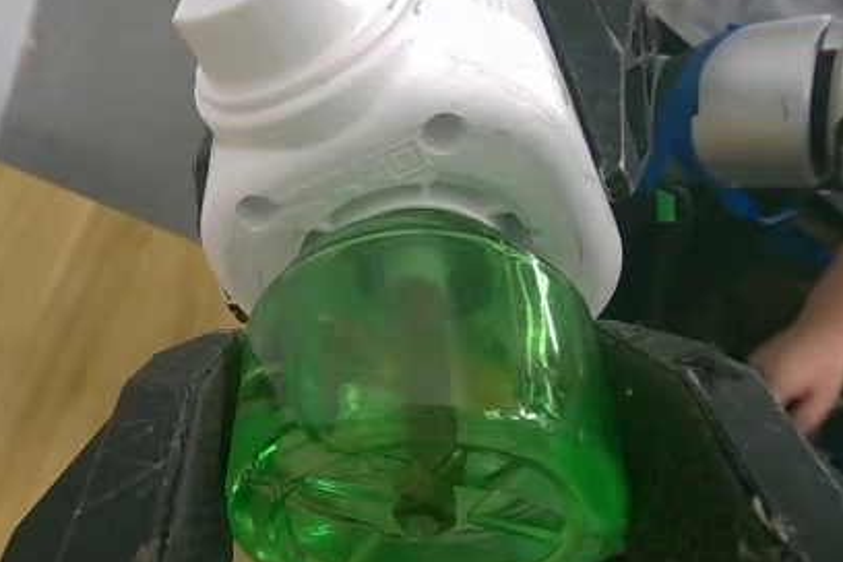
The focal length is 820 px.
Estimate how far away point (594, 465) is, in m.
0.078
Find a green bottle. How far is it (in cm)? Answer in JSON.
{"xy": [426, 461], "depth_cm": 7.9}
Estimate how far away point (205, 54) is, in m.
0.094
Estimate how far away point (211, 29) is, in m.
0.090
